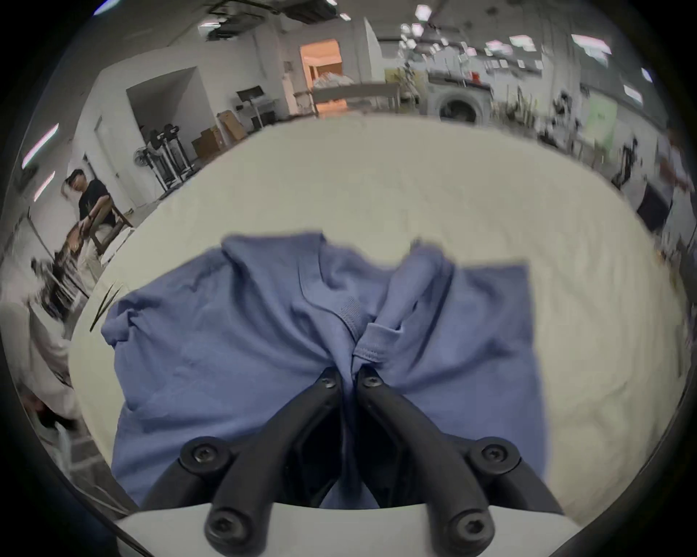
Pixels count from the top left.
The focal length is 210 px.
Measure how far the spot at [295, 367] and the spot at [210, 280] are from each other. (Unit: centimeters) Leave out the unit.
14.5
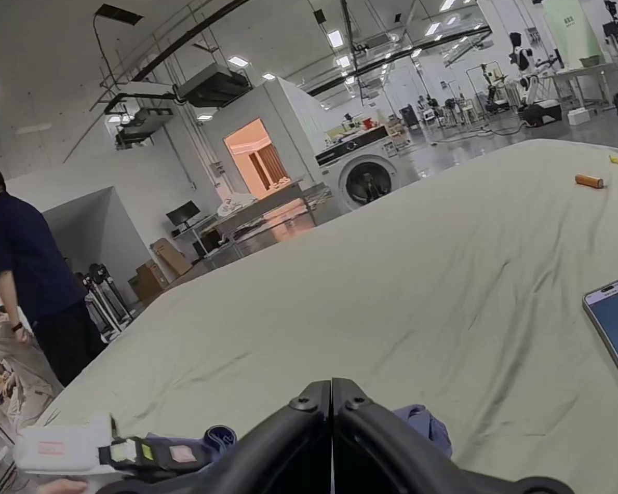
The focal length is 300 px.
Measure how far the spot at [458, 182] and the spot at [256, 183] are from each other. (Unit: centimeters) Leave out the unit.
730.9
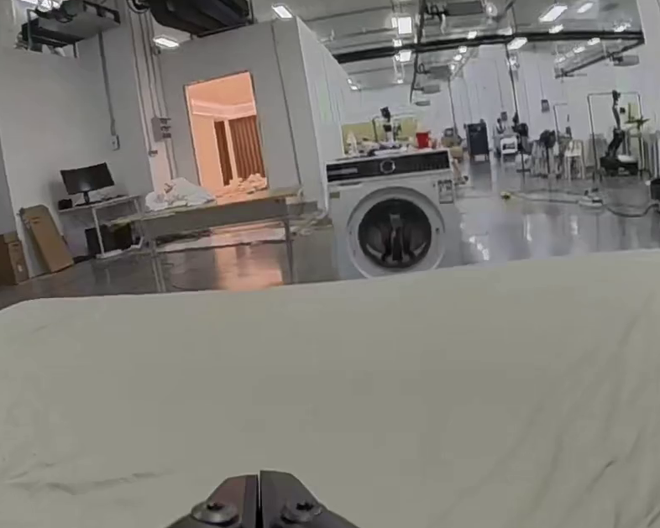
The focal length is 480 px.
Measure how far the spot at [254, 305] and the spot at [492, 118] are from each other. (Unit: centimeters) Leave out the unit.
817.2
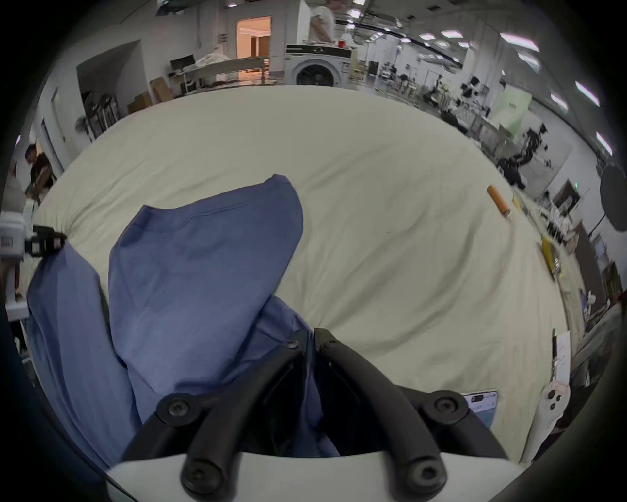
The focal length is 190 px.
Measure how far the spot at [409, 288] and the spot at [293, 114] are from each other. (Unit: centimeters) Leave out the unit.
38.9
